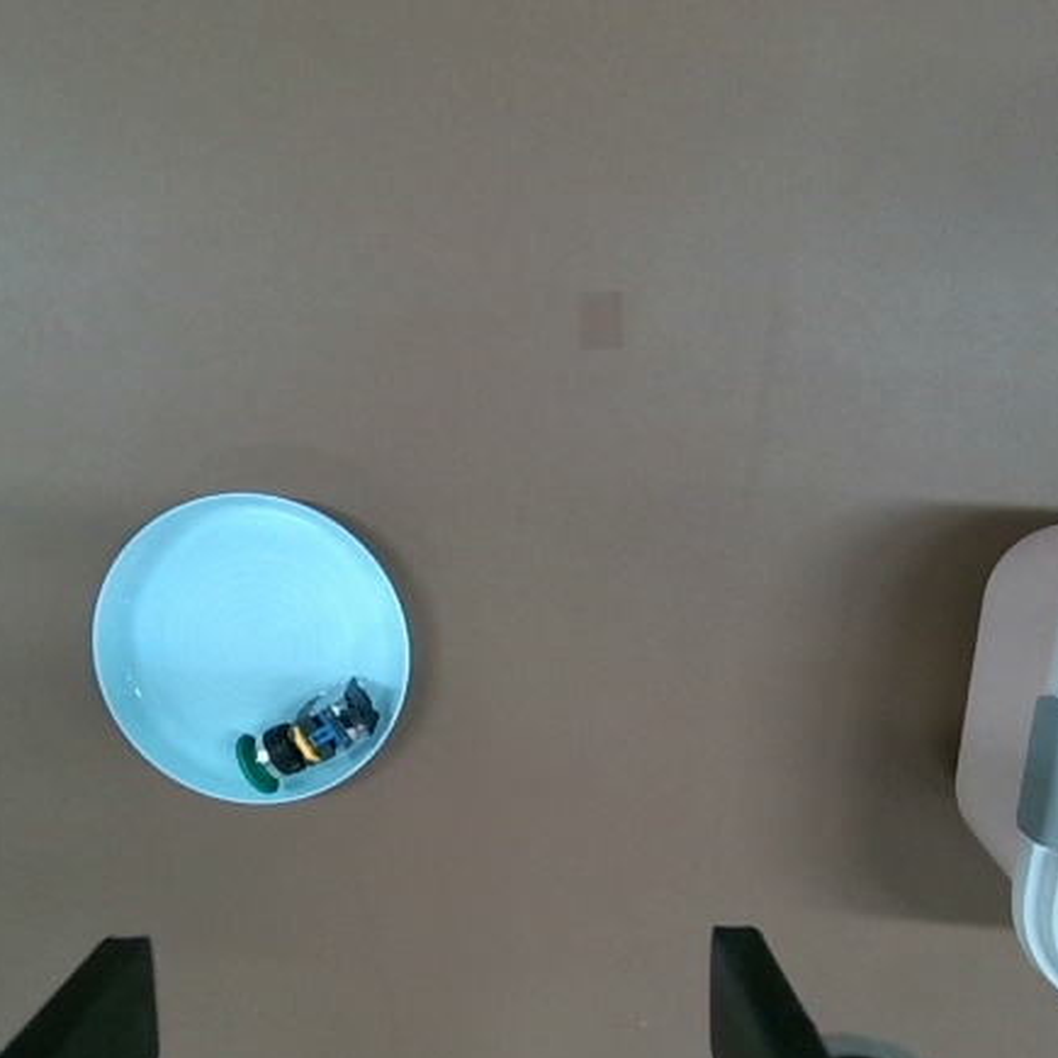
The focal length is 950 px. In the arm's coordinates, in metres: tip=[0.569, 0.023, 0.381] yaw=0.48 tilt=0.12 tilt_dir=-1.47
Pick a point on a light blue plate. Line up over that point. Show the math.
Light blue plate: pixel (244, 601)
Spot straight below the gripper: (510, 568)
Error right in the picture ≈ -0.157 m
Error up in the picture ≈ -0.018 m
Picture right, in the arm's axes = (cos(yaw), sin(yaw)) = (cos(0.48), sin(0.48)) = (0.887, 0.462)
Picture up, in the arm's axes = (-sin(yaw), cos(yaw)) = (-0.462, 0.887)
Move = error right × picture right + error up × picture up = -0.157 × (0.887, 0.462) + (-0.018) × (-0.462, 0.887) = (-0.131, -0.088) m
Target = tip + move = (0.569, 0.023) + (-0.131, -0.088) = (0.438, -0.065) m
Length of the move = √((-0.131)² + (-0.088)²) = 0.158 m
Lined up before the move (within 0.02 m)? 0.158 ≥ 0.02, so no
